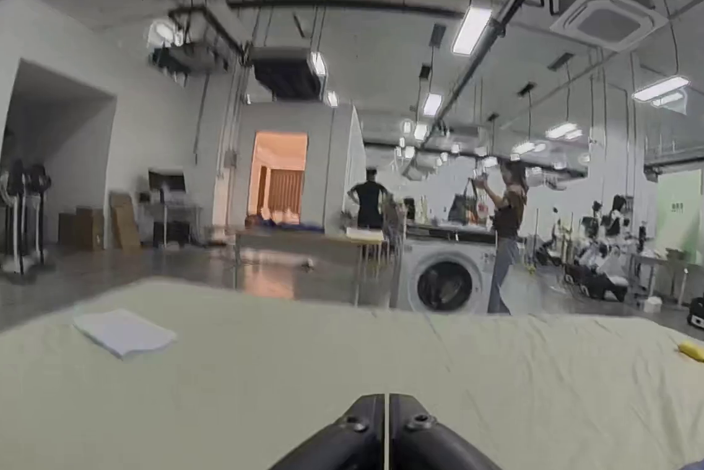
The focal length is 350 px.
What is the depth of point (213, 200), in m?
6.13
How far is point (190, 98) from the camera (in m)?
5.85
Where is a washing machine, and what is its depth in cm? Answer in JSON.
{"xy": [444, 276], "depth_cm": 219.8}
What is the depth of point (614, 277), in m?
4.42
